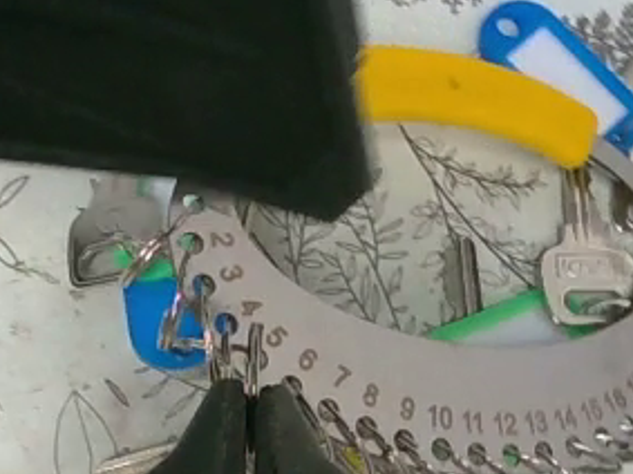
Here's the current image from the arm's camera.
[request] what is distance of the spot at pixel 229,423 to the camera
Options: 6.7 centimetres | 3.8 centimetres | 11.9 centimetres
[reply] 11.9 centimetres
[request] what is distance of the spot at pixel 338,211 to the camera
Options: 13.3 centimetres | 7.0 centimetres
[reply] 13.3 centimetres
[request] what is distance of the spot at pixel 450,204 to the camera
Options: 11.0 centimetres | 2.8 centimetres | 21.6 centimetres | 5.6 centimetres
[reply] 21.6 centimetres
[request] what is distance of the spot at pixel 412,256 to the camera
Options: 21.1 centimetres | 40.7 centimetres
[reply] 21.1 centimetres
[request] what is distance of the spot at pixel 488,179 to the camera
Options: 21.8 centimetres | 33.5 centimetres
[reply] 21.8 centimetres
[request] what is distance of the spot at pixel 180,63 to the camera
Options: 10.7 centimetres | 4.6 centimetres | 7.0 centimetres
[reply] 10.7 centimetres
